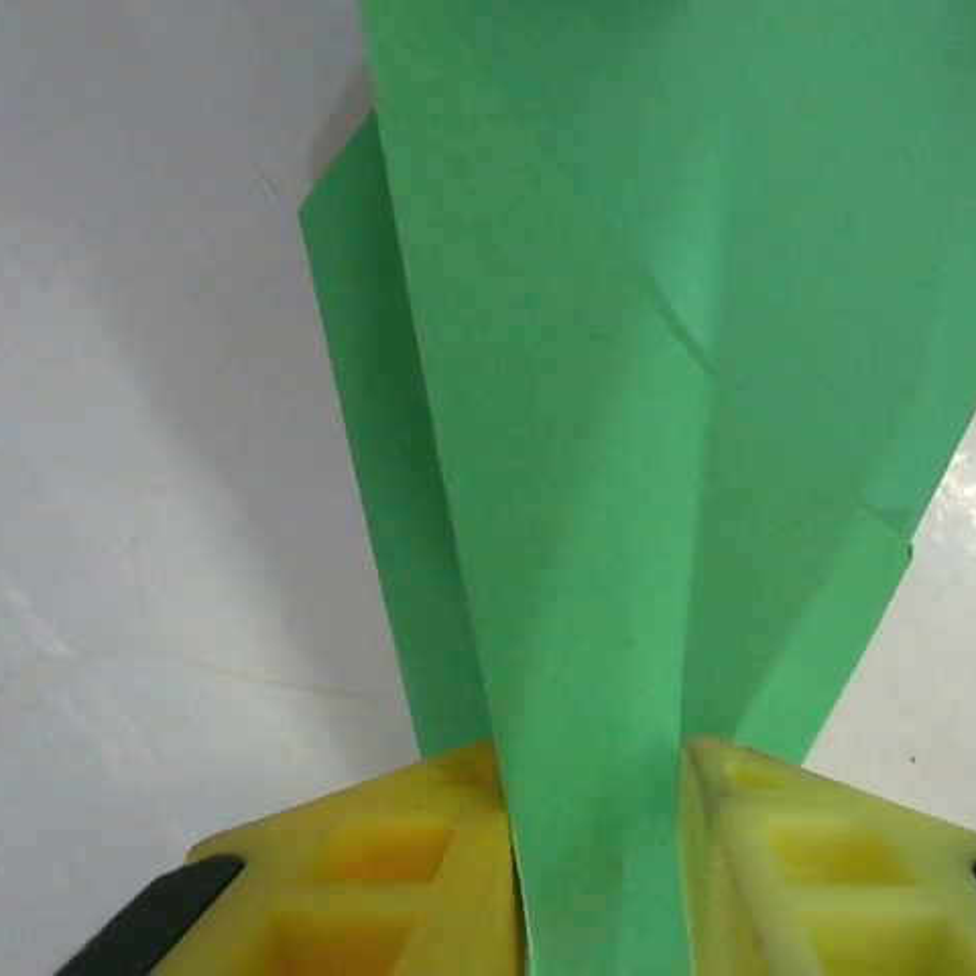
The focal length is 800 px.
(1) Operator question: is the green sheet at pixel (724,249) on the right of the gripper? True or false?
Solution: true
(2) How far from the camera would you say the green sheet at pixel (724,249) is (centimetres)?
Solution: Close to 11.4 centimeters.
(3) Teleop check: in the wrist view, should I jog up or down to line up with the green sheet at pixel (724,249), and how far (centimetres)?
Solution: Just 5.2 centimeters up.
